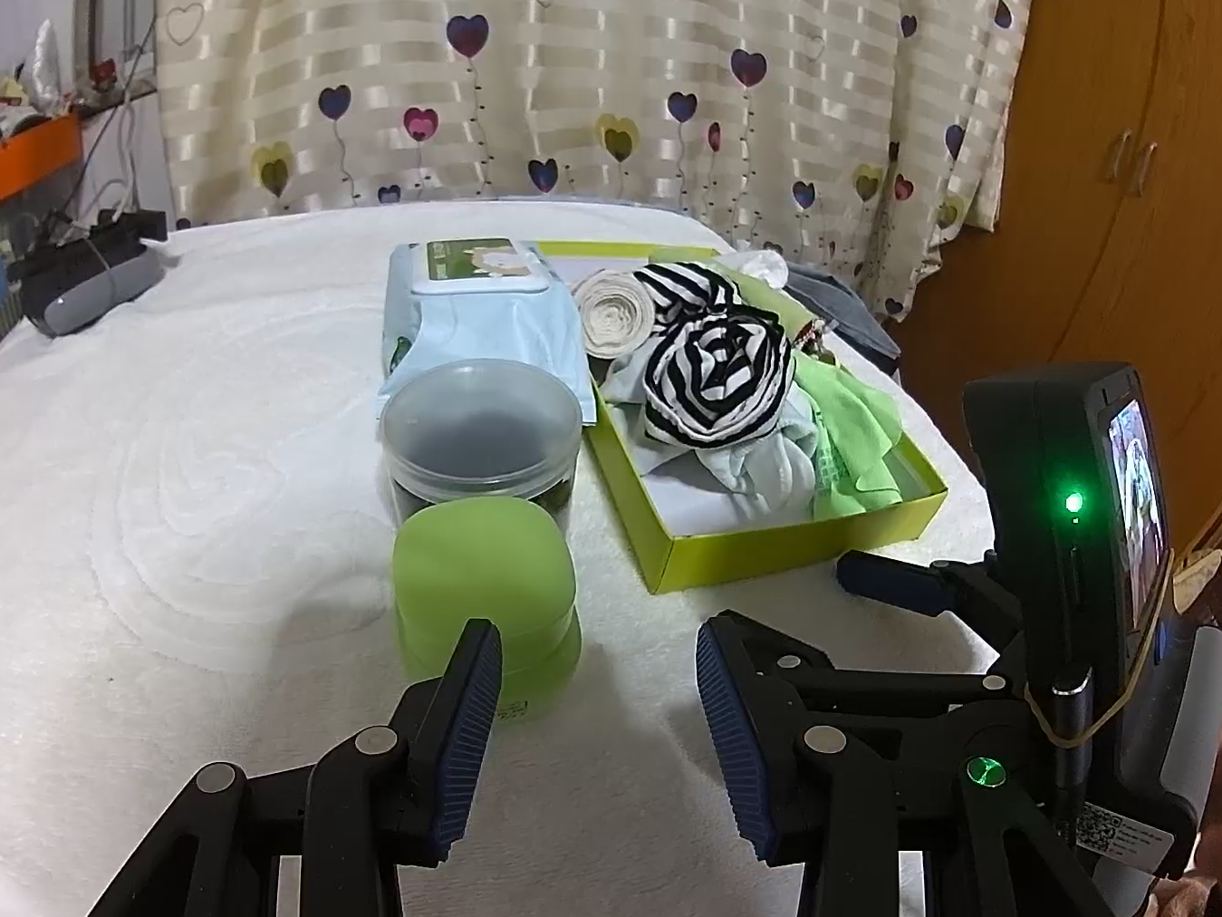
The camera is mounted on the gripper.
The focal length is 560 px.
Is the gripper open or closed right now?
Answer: It is open.
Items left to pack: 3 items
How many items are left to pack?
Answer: There are 3 items left to pack.
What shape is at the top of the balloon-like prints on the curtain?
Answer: Hearts
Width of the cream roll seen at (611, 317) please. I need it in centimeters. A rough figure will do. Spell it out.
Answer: four centimetres
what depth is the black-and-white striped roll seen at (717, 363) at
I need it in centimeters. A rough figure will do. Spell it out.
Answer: twenty-two centimetres
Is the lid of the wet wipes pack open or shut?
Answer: The lid of the wet wipes pack is shut.
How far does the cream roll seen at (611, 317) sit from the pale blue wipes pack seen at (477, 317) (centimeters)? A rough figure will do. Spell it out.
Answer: six centimetres
